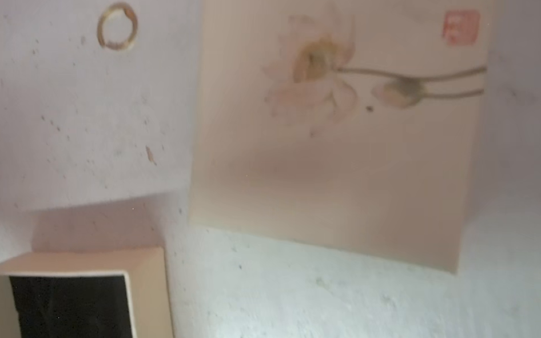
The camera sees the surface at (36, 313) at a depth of 6.7 inches.
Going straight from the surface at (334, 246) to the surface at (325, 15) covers 2.9 inches.
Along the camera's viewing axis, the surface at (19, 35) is 7.1 inches out.
